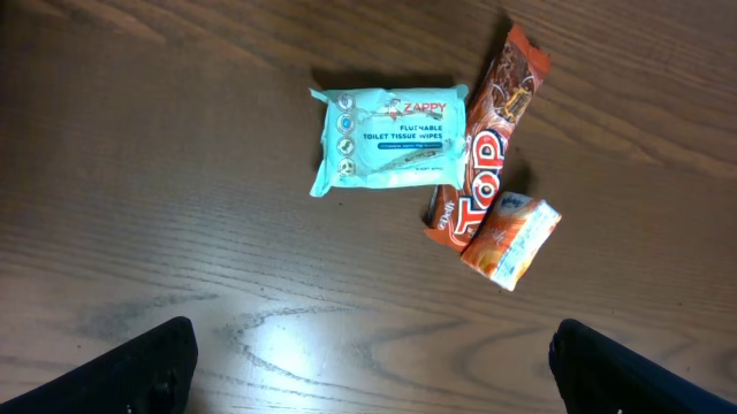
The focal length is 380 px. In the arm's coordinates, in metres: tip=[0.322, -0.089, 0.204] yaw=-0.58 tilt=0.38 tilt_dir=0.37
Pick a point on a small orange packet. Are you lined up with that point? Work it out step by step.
Small orange packet: at (523, 219)
Where the gripper would land: (309, 211)
Offset right in the picture ≈ 0.157 m
Offset up in the picture ≈ -0.001 m
Picture right, in the arm's axes = (cos(yaw), sin(yaw)) = (cos(-0.58), sin(-0.58)) = (0.836, -0.548)
Picture up, in the arm's axes = (-sin(yaw), cos(yaw)) = (0.548, 0.836)
Move = offset right × picture right + offset up × picture up = 0.157 × (0.836, -0.548) + (-0.001) × (0.548, 0.836) = (0.131, -0.087) m
Goal = tip + move = (0.322, -0.089) + (0.131, -0.087) = (0.453, -0.176) m
Length of the move = √(0.131² + (-0.087)²) = 0.157 m
Lined up (within 0.02 m)? 0.157 ≥ 0.02, so no
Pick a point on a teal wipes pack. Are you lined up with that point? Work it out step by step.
Teal wipes pack: at (395, 130)
Where the gripper would land: (309, 211)
Offset right in the picture ≈ 0.061 m
Offset up in the picture ≈ 0.064 m
Picture right, in the arm's axes = (cos(yaw), sin(yaw)) = (cos(-0.58), sin(-0.58)) = (0.836, -0.548)
Picture up, in the arm's axes = (-sin(yaw), cos(yaw)) = (0.548, 0.836)
Move = offset right × picture right + offset up × picture up = 0.061 × (0.836, -0.548) + 0.064 × (0.548, 0.836) = (0.086, 0.020) m
Goal = tip + move = (0.322, -0.089) + (0.086, 0.020) = (0.408, -0.069) m
Length of the move = √(0.086² + 0.020²) = 0.088 m
Lined up (within 0.02 m)? 0.088 ≥ 0.02, so no
